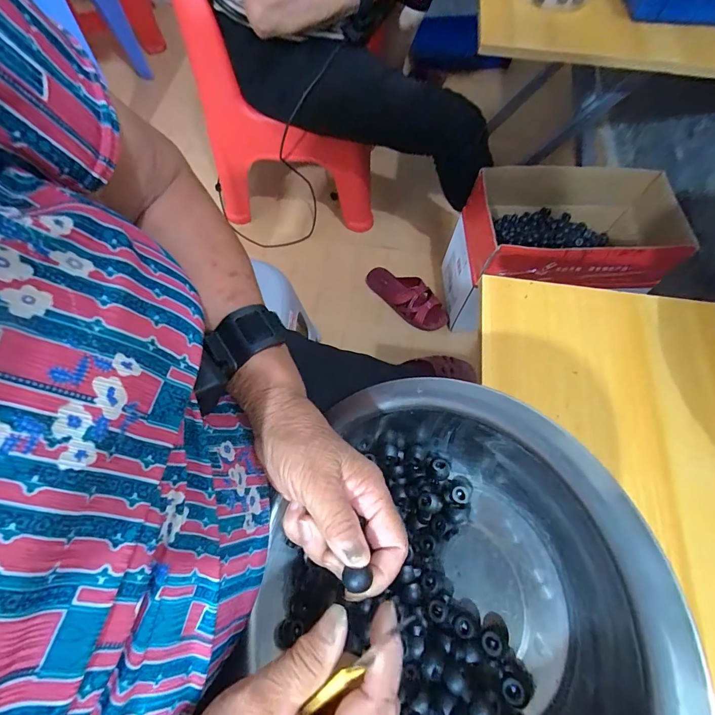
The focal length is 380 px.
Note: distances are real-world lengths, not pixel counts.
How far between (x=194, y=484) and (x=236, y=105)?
842 mm

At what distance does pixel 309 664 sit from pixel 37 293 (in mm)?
212

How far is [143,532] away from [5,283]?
0.12 meters

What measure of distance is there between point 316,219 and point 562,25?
26.73 inches

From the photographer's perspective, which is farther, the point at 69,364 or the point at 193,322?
the point at 193,322

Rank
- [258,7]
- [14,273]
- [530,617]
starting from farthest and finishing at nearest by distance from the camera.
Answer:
[258,7] > [530,617] > [14,273]

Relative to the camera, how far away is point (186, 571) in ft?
0.68

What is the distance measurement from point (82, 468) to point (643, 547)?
0.25 m

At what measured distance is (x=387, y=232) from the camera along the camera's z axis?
1.08 metres

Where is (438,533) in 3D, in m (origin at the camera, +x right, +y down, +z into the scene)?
(0.068, 0.148, 0.316)

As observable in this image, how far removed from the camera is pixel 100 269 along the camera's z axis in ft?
0.54

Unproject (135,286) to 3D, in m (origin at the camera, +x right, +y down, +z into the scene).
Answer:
(-0.102, -0.033, 0.173)

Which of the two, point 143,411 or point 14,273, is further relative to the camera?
point 143,411

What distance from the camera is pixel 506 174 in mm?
769

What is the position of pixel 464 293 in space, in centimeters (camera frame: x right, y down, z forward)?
(23.7, -14.1, 83.8)

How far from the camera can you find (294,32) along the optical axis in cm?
67.1

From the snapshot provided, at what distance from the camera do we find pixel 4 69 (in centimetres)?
14.5

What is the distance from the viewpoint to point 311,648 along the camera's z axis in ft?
0.65

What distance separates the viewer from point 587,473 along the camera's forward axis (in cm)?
20.2

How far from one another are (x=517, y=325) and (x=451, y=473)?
6.49 inches

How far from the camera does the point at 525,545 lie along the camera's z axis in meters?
0.29

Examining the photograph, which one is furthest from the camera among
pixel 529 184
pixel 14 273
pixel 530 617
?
pixel 529 184

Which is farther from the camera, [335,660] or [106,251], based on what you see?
[335,660]
